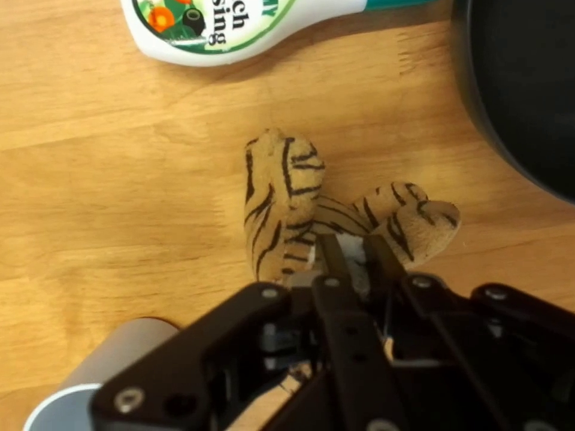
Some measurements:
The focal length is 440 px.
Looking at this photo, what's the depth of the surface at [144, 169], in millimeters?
Around 249 mm.
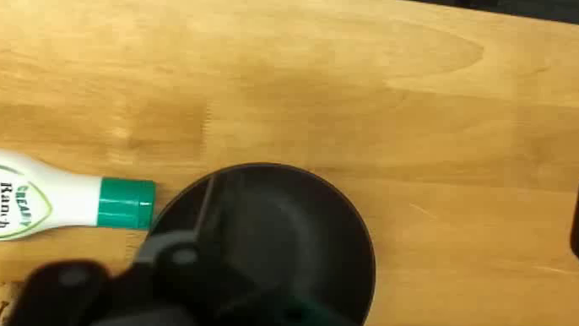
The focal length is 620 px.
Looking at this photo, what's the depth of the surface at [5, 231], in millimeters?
Around 416 mm.
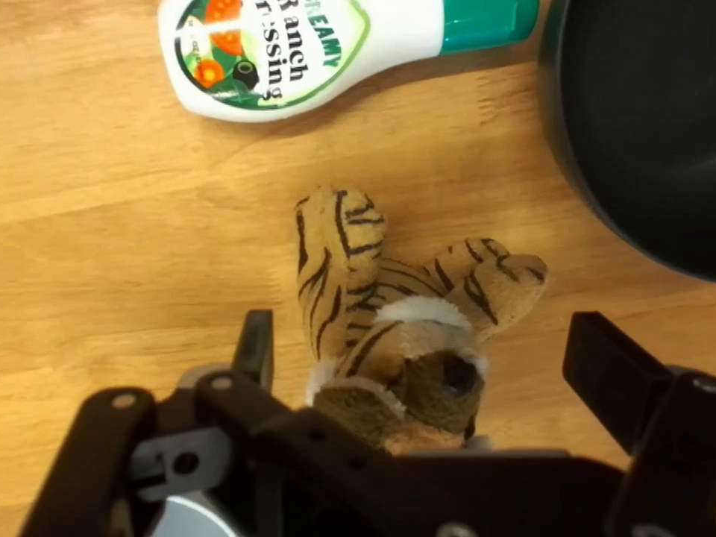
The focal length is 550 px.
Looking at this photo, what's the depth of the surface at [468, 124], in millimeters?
Around 261 mm.
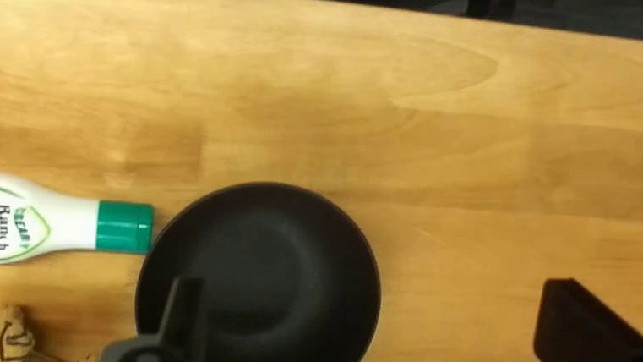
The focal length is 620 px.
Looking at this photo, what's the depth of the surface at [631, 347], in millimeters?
Around 131 mm.
